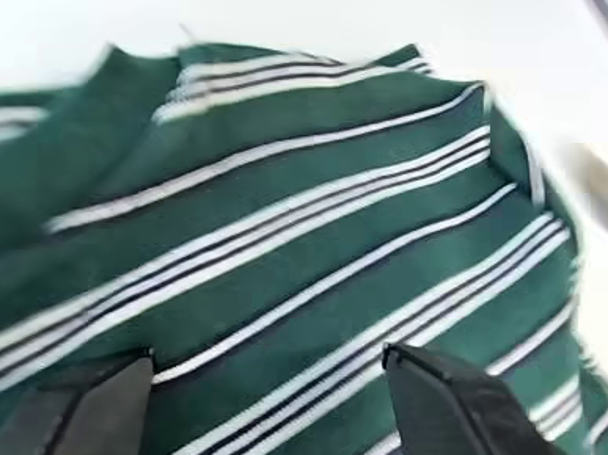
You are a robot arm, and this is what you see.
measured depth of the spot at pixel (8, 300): 8.6 centimetres
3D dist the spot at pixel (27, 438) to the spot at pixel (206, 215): 6.7 centimetres
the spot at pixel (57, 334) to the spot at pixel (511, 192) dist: 16.6 centimetres
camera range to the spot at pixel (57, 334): 8.9 centimetres
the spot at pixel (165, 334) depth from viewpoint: 9.9 centimetres
